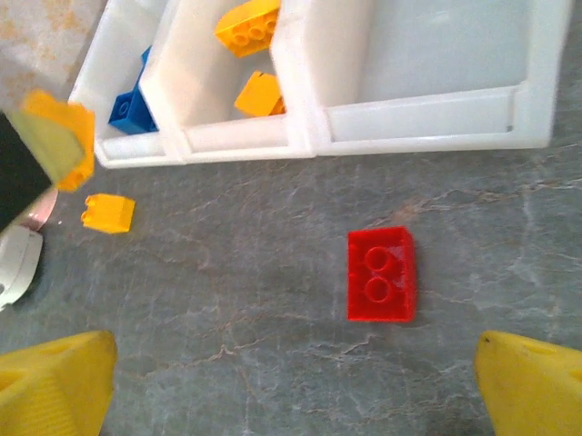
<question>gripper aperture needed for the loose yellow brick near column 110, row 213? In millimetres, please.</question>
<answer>The width of the loose yellow brick near column 110, row 213 is 42 mm.</answer>
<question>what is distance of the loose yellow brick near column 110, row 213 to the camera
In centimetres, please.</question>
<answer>The camera sees the loose yellow brick near column 110, row 213 at a depth of 33 cm.</answer>
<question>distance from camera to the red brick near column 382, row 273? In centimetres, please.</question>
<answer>The range from the camera to the red brick near column 382, row 273 is 18 cm.</answer>
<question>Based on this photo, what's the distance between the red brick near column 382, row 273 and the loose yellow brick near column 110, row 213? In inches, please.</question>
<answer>Going straight from the red brick near column 382, row 273 to the loose yellow brick near column 110, row 213 covers 11 in.</answer>
